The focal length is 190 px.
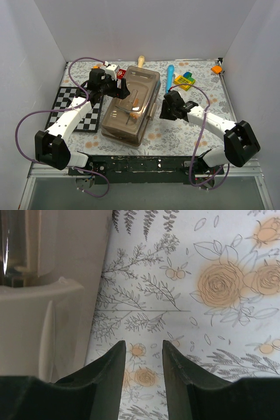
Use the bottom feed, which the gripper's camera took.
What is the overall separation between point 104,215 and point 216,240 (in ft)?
0.33

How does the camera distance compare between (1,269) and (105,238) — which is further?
(105,238)

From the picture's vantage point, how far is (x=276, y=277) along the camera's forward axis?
0.522ft

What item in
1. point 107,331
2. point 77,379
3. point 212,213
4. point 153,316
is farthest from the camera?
point 107,331

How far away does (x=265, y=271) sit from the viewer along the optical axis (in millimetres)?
161

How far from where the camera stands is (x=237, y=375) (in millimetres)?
198

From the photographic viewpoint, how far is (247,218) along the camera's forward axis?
15.4 centimetres

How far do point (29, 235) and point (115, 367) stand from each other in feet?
0.26

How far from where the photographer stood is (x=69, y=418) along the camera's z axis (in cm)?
4.9

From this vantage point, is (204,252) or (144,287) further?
(144,287)

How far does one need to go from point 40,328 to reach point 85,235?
0.277 feet

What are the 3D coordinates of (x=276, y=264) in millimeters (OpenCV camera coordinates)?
(115, -43, 156)

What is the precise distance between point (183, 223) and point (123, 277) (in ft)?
0.26

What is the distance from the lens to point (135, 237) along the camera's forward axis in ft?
0.62

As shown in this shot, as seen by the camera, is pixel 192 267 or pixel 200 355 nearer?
pixel 192 267

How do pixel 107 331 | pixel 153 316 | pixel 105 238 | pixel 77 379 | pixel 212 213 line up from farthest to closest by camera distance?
pixel 107 331 → pixel 153 316 → pixel 105 238 → pixel 212 213 → pixel 77 379

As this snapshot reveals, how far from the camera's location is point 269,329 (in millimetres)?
174

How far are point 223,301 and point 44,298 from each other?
0.500ft

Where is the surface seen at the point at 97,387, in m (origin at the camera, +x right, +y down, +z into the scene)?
(-0.014, 0.025, 0.064)

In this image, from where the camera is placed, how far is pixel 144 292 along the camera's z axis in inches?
8.00

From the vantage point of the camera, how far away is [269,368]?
0.18 metres

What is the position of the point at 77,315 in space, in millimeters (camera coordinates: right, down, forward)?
(-42, 1, 128)

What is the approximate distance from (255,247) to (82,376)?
16.7cm
